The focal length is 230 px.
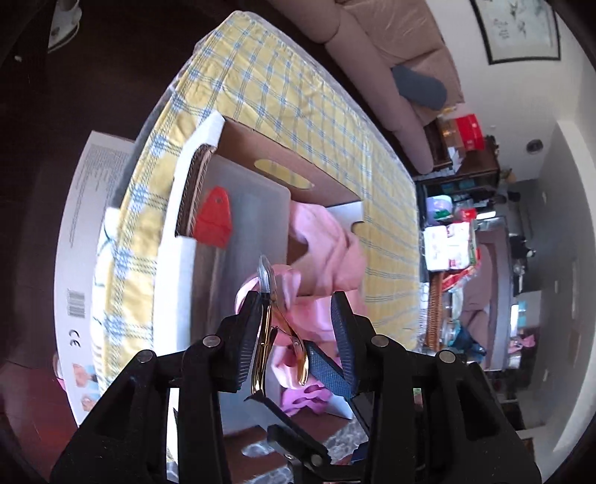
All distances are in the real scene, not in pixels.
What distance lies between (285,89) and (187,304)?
0.286 meters

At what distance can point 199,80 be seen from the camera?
0.168m

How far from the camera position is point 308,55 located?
330 mm

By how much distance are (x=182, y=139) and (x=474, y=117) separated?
2.650 metres

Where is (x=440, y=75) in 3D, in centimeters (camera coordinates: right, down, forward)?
(99.4, -114.0, 104.6)

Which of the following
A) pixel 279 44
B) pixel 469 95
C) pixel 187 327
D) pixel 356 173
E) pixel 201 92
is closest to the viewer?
pixel 187 327

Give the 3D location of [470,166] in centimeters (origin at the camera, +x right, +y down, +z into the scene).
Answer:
(195.1, -82.5, 194.1)

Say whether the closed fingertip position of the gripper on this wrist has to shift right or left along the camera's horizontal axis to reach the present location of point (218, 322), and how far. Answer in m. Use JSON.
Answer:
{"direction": "left", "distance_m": 0.045}

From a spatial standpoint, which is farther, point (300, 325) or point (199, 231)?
point (300, 325)

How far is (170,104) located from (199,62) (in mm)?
70

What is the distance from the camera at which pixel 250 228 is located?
153 mm

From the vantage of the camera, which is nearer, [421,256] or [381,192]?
[381,192]

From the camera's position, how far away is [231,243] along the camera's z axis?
0.141 metres

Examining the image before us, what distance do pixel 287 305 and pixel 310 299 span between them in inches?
0.79

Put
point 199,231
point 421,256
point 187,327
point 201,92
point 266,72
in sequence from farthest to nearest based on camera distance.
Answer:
point 421,256, point 266,72, point 201,92, point 199,231, point 187,327

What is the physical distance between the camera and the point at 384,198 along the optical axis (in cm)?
47.3

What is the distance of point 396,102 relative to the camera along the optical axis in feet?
3.089

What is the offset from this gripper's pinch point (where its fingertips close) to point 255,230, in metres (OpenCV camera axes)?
(-0.028, -0.042, 0.026)

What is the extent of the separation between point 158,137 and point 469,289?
218.0 centimetres

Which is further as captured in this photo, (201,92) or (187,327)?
(201,92)

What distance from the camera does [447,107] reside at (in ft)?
4.469

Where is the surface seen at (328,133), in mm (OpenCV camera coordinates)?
(50, -166, 329)

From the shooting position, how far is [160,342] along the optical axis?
10.8 centimetres

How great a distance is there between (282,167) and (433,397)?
0.181 meters

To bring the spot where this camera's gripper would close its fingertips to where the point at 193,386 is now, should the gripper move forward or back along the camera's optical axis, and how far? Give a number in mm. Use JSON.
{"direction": "back", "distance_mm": 78}

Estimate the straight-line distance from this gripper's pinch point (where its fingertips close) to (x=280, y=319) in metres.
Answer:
0.017

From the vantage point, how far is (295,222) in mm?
191
